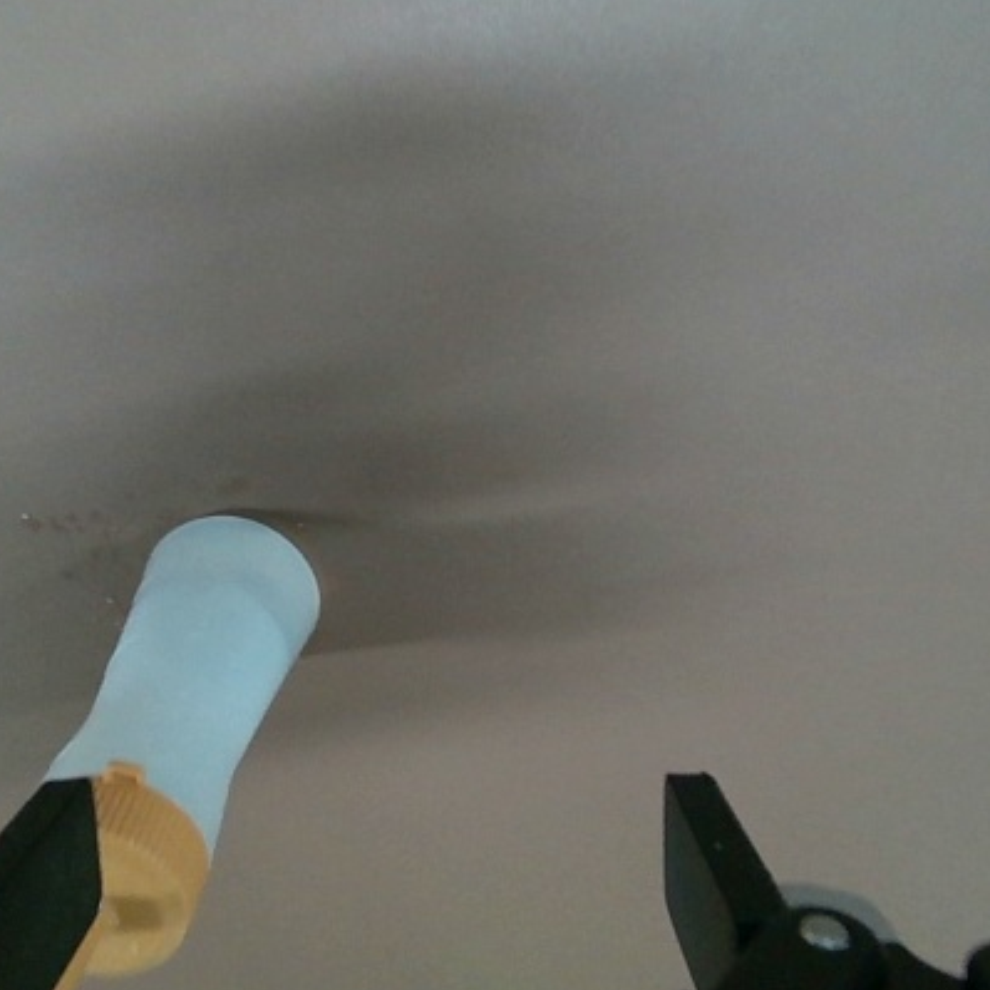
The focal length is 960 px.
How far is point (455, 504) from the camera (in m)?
0.376
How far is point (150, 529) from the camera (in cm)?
38.5
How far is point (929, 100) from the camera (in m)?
0.313
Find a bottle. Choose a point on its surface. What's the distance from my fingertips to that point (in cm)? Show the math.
Where the fingertips would meet: pixel (384, 787), depth: about 16.4 cm
Bottle: pixel (214, 671), depth: about 32.3 cm
Forward = object depth - fingertip depth = 32.3 - 16.4 = 15.9 cm
Right of the fingertips: about -6.8 cm
Down from the fingertips: about 1.9 cm
Total distance = sqrt(forward^2 + right^2 + down^2) = sqrt(15.9^2 + (-6.8)^2 + 1.9^2) = 17.4 cm
